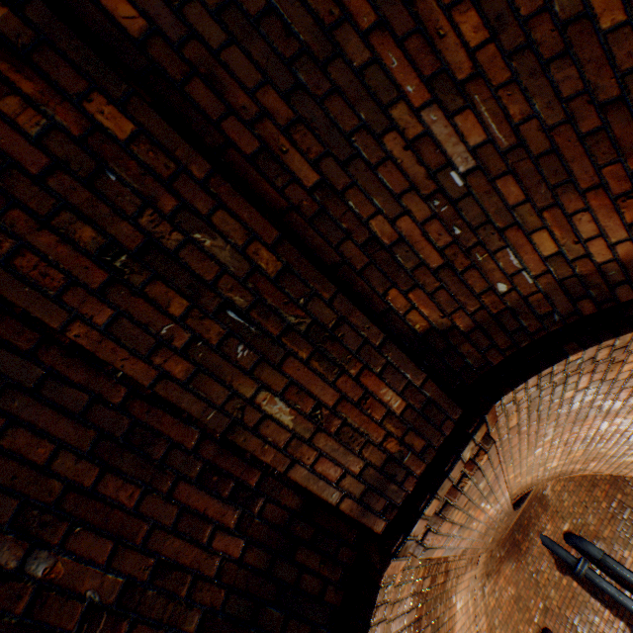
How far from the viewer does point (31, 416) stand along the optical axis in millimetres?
1116

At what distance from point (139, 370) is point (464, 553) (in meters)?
3.58

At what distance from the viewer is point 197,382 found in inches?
50.0

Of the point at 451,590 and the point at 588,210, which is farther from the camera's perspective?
the point at 451,590

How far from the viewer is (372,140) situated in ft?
4.53

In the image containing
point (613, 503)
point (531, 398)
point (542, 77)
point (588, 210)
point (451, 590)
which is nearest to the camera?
point (542, 77)

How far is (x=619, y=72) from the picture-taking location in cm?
123

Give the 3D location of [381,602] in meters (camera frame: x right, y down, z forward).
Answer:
(0.34, 1.48, 1.64)

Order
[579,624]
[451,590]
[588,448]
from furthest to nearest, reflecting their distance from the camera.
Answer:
1. [579,624]
2. [588,448]
3. [451,590]

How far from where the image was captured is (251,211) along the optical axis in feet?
4.21

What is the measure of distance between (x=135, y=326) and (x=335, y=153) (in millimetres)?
1087

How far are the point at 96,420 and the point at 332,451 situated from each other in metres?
1.00

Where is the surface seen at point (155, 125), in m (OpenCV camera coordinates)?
(-0.58, -0.69, 1.14)

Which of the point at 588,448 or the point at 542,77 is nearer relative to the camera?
the point at 542,77

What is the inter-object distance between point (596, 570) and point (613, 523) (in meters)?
1.21

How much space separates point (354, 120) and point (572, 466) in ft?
19.8

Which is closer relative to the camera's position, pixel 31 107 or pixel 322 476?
pixel 31 107

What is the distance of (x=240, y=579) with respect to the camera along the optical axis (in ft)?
4.59

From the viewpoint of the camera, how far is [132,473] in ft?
4.09

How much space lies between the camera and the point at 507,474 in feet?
12.1

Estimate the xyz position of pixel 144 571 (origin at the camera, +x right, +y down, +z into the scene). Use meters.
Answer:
(-0.66, 0.98, 1.22)

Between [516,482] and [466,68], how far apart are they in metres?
5.18

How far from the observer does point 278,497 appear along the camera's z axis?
1529 mm
